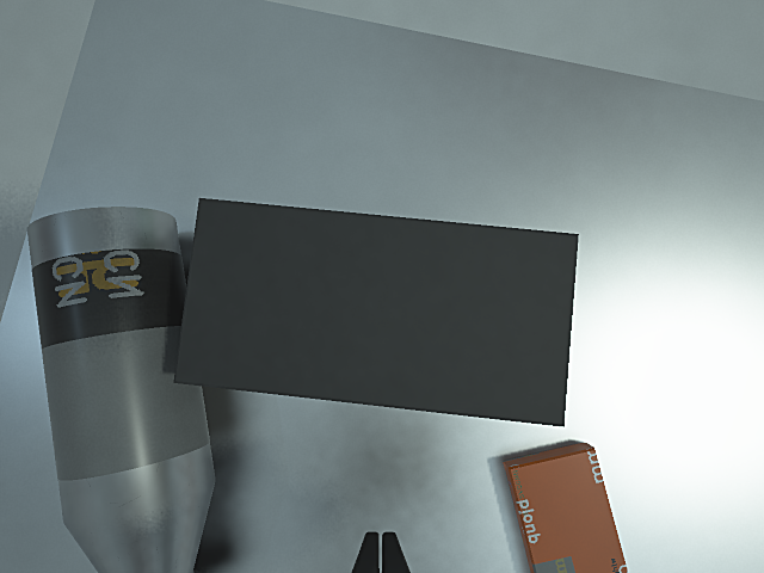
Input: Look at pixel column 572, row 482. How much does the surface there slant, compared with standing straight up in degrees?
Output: 90
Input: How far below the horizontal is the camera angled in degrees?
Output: 84
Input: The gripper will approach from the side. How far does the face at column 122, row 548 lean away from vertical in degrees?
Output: 67
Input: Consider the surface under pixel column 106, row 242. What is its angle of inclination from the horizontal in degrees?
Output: 26
